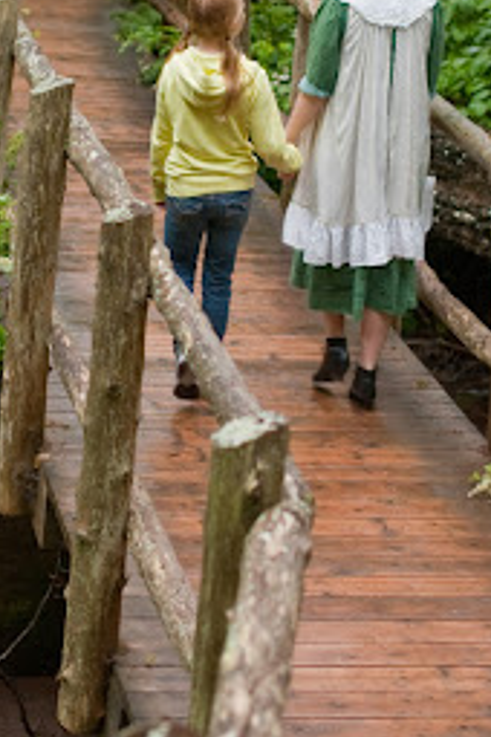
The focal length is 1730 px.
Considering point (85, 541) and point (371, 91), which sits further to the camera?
point (371, 91)

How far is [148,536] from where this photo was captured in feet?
16.1

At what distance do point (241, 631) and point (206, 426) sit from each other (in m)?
3.65

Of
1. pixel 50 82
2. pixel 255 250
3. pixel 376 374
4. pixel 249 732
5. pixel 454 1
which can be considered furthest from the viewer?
pixel 454 1

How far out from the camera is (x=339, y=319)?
6.93 metres

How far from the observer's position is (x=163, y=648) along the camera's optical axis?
5.21m

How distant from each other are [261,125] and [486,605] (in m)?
1.91

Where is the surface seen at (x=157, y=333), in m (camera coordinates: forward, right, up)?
(7.48, -0.38, 0.15)

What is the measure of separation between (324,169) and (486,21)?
4.05 m

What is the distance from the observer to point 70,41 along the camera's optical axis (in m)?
12.0

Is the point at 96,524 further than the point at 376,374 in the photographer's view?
No

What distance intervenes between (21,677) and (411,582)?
262cm

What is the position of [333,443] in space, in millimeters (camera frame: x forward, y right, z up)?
(6628, 333, -282)

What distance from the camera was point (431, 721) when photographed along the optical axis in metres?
4.97

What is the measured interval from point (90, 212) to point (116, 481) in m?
3.91

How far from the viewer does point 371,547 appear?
19.3ft

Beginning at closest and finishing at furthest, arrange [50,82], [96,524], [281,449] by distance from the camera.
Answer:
1. [281,449]
2. [96,524]
3. [50,82]

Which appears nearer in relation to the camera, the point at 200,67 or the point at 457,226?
the point at 200,67

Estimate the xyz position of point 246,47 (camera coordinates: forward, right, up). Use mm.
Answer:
(10250, 10, 1913)

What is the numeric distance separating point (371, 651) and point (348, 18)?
2302mm

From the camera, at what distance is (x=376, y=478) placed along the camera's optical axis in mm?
6371

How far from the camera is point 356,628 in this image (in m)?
5.38

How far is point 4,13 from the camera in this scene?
7200mm
